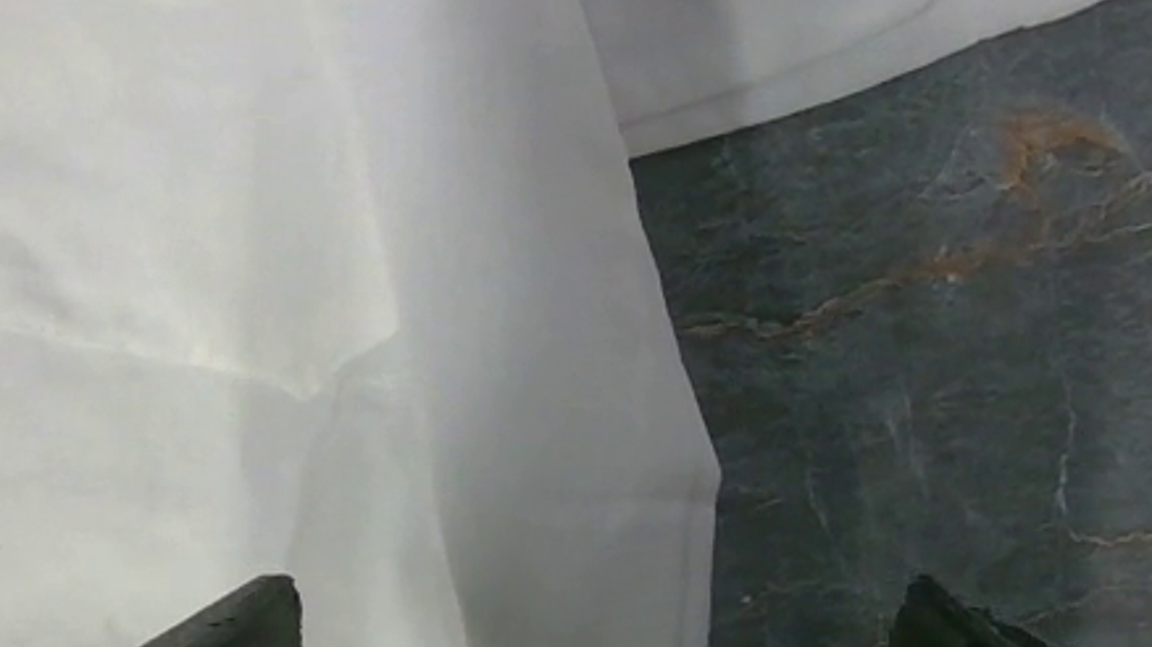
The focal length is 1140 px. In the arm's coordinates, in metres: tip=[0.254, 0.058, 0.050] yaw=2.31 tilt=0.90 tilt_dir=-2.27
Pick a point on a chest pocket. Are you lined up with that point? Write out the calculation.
Chest pocket: at (127, 209)
Where the gripper would land, going straight down: (634, 573)
Gap right in the picture ≈ -0.091 m
Gap up in the picture ≈ 0.064 m
Picture right, in the arm's axes = (cos(yaw), sin(yaw)) = (cos(2.31), sin(2.31)) = (-0.674, 0.739)
Picture up, in the arm's axes = (-sin(yaw), cos(yaw)) = (-0.739, -0.674)
Move = gap right * picture right + gap up * picture up = -0.091 * (-0.674, 0.739) + 0.064 * (-0.739, -0.674) = (0.014, -0.110) m
New position = tip + move = (0.254, 0.058) + (0.014, -0.110) = (0.268, -0.052) m
Distance to move = sqrt(0.014^2 + (-0.110)^2) = 0.111 m
Lined up (within 0.02 m)? 0.111 >= 0.02, so no
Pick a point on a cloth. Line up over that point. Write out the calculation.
Cloth: at (82, 287)
Where the gripper would land, going straight down: (634, 573)
Gap right in the picture ≈ -0.099 m
Gap up in the picture ≈ 0.049 m
Picture right, in the arm's axes = (cos(yaw), sin(yaw)) = (cos(2.31), sin(2.31)) = (-0.674, 0.739)
Picture up, in the arm's axes = (-sin(yaw), cos(yaw)) = (-0.739, -0.674)
Move = gap right * picture right + gap up * picture up = -0.099 * (-0.674, 0.739) + 0.049 * (-0.739, -0.674) = (0.031, -0.106) m
New position = tip + move = (0.254, 0.058) + (0.031, -0.106) = (0.285, -0.048) m
Distance to move = sqrt(0.031^2 + (-0.106)^2) = 0.110 m
Lined up before the move (within 0.02 m)? 0.110 >= 0.02, so no
